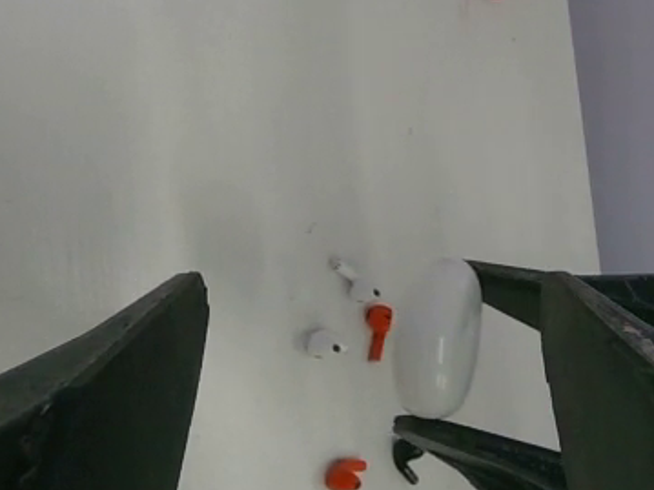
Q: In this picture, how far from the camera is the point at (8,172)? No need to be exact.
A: 0.24 metres
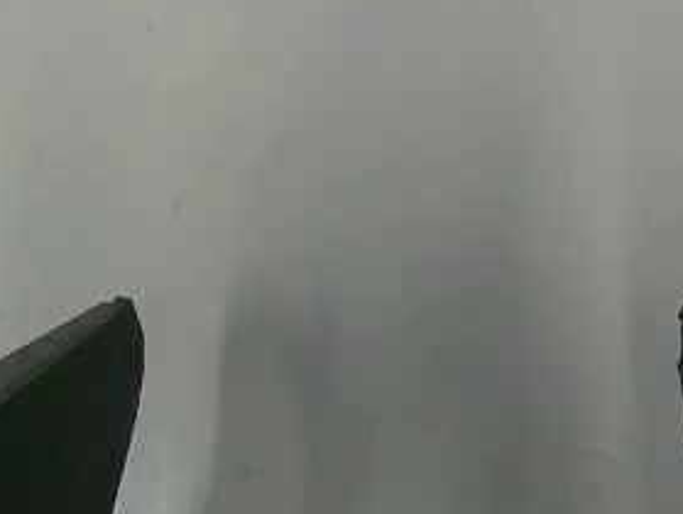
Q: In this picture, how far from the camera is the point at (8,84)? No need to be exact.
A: 0.20 metres
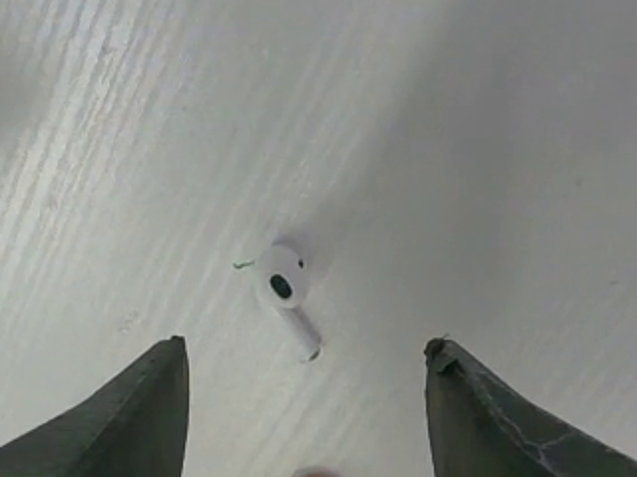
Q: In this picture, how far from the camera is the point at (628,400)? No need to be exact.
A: 0.20 metres
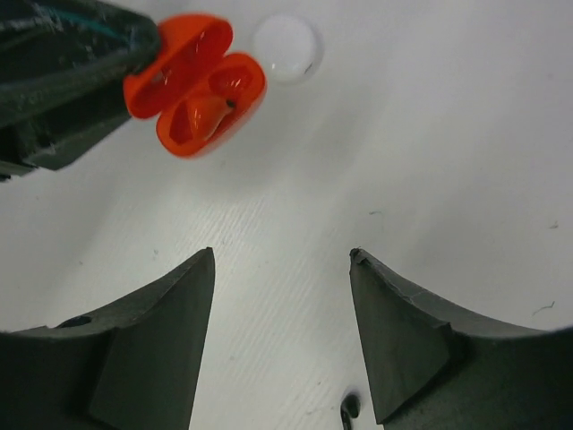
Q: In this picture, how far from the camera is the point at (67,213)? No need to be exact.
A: 0.29 metres
